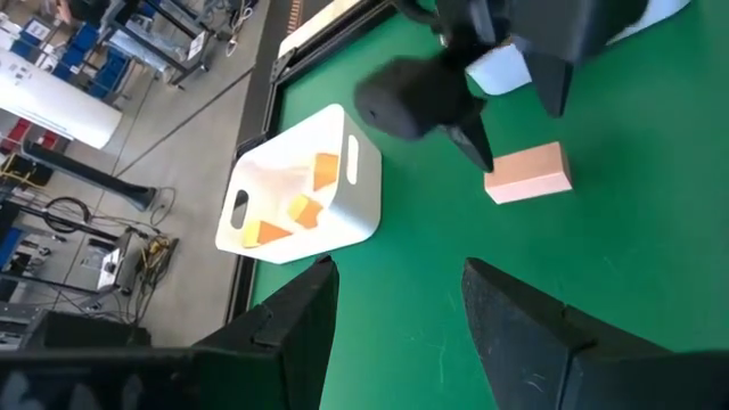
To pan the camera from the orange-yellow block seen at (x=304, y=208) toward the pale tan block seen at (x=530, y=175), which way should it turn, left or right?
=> right
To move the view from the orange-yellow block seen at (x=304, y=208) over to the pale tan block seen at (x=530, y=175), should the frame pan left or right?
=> right
